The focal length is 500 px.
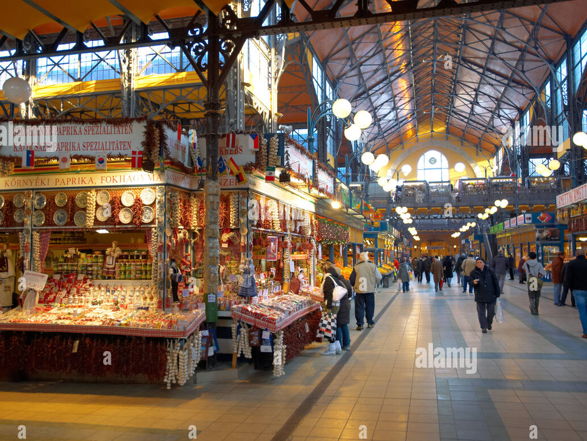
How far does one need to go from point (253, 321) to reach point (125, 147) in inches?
113

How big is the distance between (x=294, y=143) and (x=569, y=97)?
22450 millimetres

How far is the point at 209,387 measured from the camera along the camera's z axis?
5.92 m

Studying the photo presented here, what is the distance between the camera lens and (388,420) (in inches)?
183

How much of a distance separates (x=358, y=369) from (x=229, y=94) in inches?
244

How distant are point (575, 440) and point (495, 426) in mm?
611

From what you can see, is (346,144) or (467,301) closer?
(467,301)

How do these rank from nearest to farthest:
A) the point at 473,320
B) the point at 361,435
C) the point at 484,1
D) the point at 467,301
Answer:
the point at 361,435
the point at 484,1
the point at 473,320
the point at 467,301

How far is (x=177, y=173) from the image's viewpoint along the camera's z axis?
7.03m

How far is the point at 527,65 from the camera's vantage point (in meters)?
30.5

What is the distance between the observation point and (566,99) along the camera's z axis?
2898 cm

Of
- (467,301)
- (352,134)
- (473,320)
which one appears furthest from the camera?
(467,301)

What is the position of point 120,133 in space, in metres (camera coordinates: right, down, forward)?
(-2.31, -1.15, 6.58)

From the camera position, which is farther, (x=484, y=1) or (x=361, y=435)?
(x=484, y=1)

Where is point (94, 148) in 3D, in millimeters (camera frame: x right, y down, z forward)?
(-2667, -955, 6587)

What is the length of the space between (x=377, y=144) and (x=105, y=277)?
4101 centimetres

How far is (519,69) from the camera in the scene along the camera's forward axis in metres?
30.9

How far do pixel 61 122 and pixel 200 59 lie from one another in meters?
2.09

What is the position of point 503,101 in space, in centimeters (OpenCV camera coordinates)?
(1548, -875, 3751)

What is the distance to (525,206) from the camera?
33.6 meters

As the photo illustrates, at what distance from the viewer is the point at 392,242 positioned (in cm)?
3501

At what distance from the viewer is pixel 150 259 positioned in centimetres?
765

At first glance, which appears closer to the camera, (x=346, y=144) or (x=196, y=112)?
(x=196, y=112)
